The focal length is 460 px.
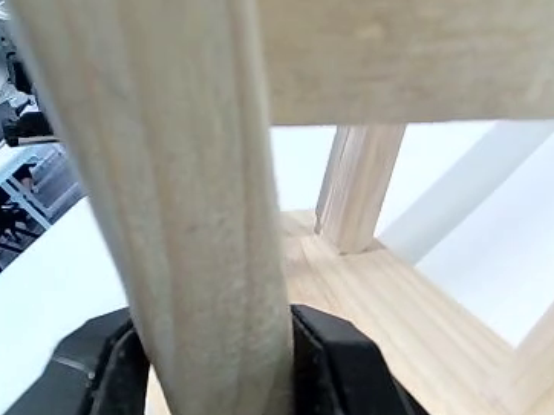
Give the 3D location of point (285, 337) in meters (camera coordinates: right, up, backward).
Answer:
(0.002, -0.022, -0.077)

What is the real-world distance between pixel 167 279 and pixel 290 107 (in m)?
0.031

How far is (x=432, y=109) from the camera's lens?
8.3cm

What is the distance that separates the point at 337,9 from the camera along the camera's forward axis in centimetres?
7.2

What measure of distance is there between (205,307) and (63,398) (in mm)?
26

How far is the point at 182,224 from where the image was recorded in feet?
0.212

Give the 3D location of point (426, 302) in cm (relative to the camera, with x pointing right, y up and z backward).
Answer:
(7.2, -4.7, -23.0)

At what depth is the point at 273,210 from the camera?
68mm

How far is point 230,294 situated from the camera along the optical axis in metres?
0.070

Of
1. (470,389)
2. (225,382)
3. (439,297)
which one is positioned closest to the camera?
(225,382)

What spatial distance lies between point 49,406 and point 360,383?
0.048 metres

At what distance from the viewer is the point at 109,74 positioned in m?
0.056

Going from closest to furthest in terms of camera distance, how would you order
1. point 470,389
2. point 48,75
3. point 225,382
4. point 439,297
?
point 48,75
point 225,382
point 470,389
point 439,297

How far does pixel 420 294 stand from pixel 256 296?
0.600 feet

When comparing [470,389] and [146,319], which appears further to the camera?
[470,389]

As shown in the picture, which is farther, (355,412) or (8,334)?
(8,334)

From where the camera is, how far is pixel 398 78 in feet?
0.257

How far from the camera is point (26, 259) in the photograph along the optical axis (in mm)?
485

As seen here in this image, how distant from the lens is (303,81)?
72mm

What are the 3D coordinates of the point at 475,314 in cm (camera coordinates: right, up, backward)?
(9.9, -5.4, -24.0)

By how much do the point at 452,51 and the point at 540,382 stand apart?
0.412 feet
